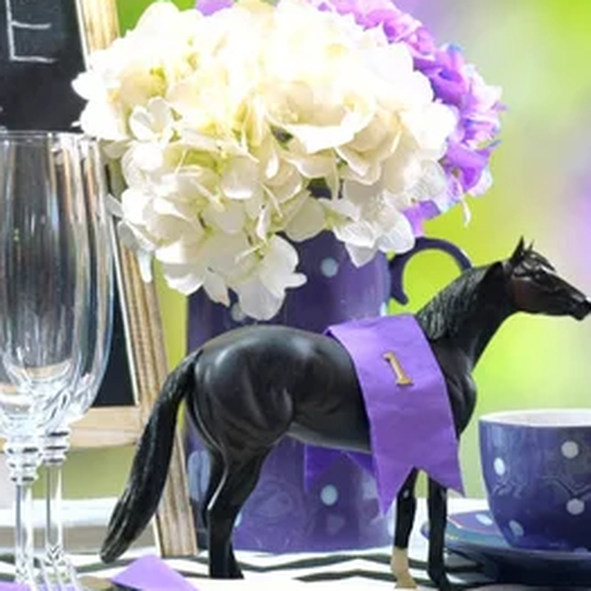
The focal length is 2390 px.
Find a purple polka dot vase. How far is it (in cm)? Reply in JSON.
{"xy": [283, 470], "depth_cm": 127.9}
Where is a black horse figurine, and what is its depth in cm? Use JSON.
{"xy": [323, 402], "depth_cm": 113.0}
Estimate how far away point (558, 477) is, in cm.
119.8
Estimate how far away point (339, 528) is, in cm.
128.7
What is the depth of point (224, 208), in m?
1.178
